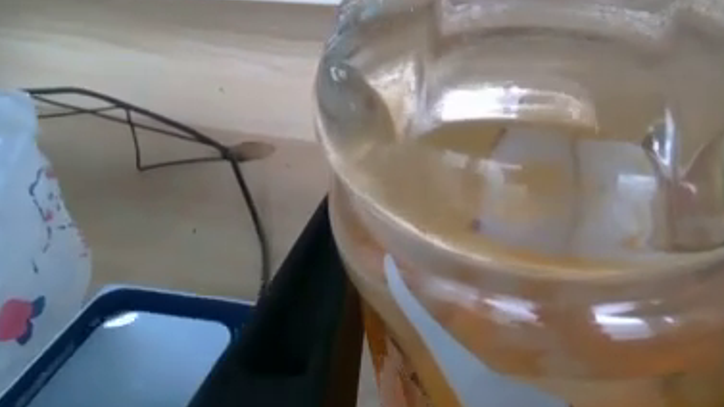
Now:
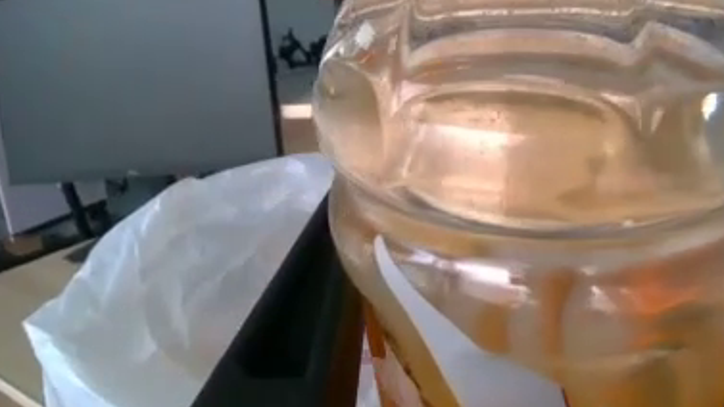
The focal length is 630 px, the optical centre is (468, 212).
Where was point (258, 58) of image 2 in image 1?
out of view
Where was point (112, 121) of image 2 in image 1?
out of view
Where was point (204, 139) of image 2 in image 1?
out of view
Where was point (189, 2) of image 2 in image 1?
out of view
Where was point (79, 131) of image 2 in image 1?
out of view
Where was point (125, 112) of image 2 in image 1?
out of view
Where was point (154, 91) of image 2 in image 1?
out of view
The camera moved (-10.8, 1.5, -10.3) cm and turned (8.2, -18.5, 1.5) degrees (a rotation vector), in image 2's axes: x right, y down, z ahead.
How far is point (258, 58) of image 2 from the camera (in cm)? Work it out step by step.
Same point in image 1: out of view, so can't triangulate
Depth ≈ 81.0 cm
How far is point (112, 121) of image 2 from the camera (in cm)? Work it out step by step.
Same point in image 1: out of view, so can't triangulate
Depth ≈ 87.7 cm
